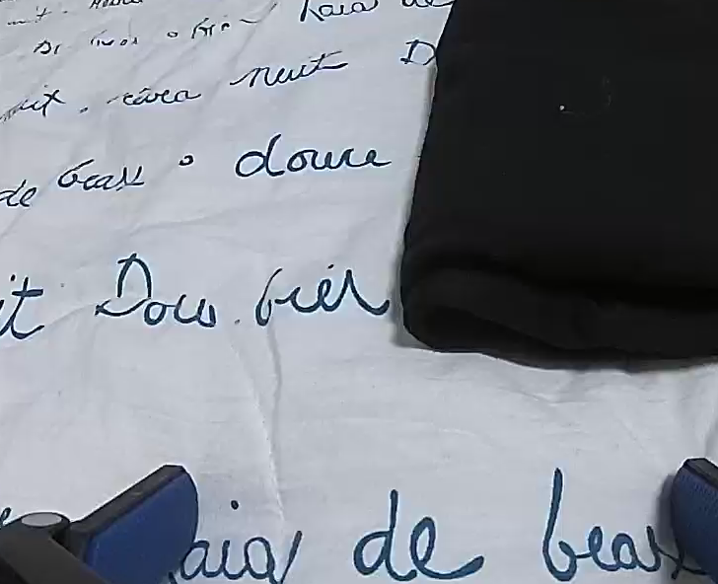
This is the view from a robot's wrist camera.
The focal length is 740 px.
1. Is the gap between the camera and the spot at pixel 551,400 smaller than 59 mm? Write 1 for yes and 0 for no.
0
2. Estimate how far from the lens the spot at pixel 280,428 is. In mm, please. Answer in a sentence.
Looking through the camera, the spot at pixel 280,428 is about 151 mm away.
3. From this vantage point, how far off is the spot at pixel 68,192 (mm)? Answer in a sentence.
The distance from the camera to the spot at pixel 68,192 is 238 mm.
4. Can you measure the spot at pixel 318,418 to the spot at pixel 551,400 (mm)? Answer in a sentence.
The distance separating the spot at pixel 318,418 and the spot at pixel 551,400 is roughly 48 mm.
